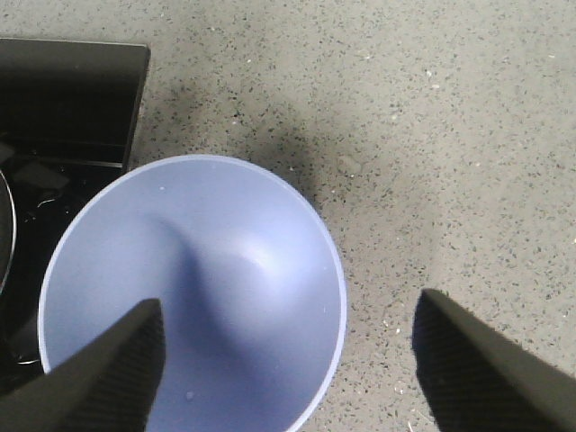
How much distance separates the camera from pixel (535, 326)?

About 26.3 centimetres.

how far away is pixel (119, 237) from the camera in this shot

About 23.6 centimetres.

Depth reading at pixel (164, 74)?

About 32.4 centimetres.

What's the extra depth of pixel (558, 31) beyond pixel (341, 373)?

About 4.6 centimetres.

